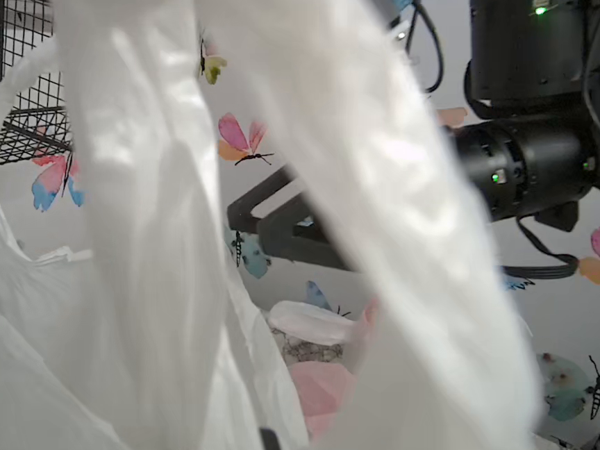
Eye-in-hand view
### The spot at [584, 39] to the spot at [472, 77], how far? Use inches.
About 2.0 in.

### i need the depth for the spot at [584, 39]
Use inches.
About 9.3 in.

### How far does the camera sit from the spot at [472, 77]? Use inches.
About 10.6 in.

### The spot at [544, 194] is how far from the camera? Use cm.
About 24.0 cm.

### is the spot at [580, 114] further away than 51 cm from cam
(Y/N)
N.

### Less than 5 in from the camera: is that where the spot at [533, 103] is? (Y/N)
N.

